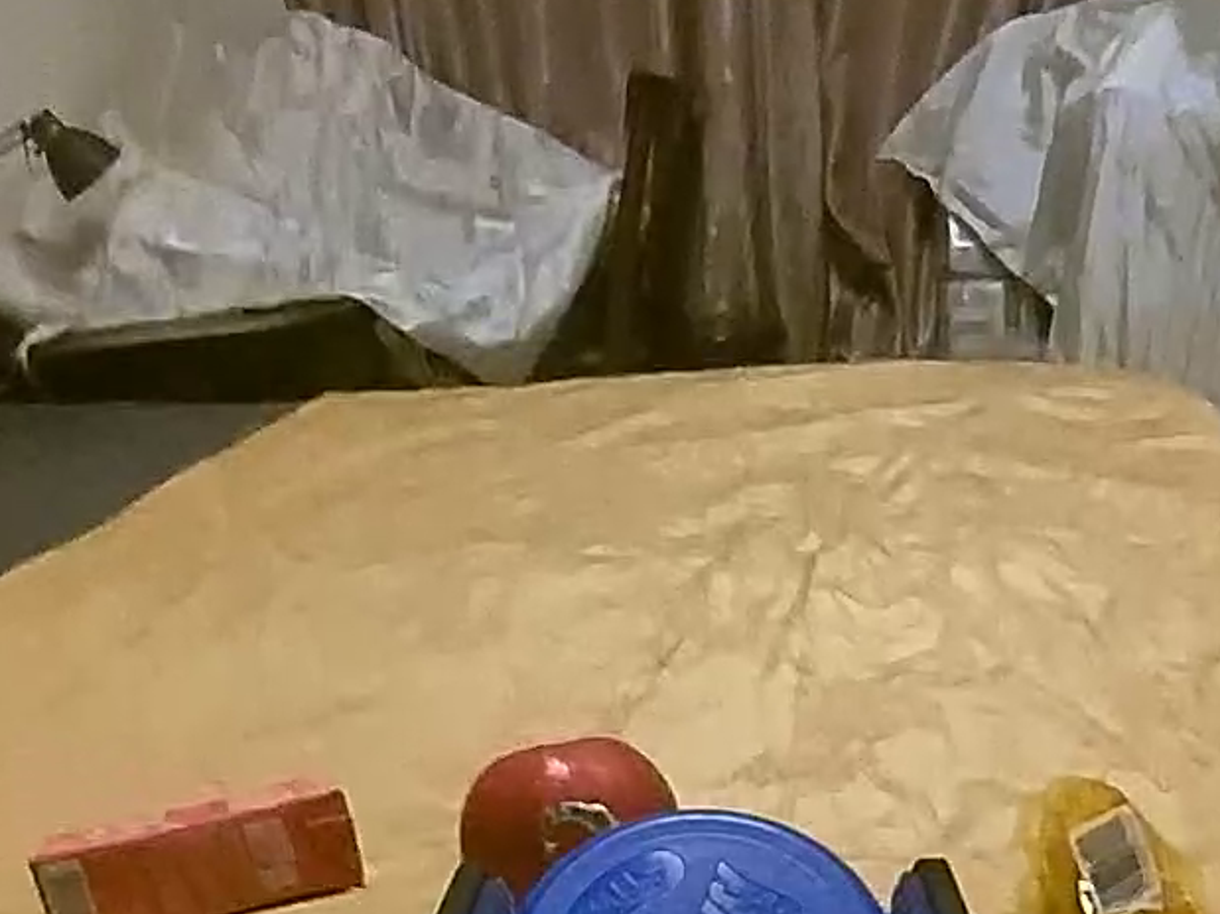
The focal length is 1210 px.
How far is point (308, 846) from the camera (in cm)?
42.7
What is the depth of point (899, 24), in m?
2.391
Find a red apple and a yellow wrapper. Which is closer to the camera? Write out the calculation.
Red apple: at (556, 794), depth ~ 39.4 cm
Yellow wrapper: at (1122, 897), depth ~ 35.8 cm
Compare the depths: 35.8 < 39.4
Closer: yellow wrapper
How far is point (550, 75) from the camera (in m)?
2.534
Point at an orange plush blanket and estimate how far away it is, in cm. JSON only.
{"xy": [901, 587], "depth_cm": 74.6}
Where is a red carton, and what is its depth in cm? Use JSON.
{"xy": [202, 867], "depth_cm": 41.3}
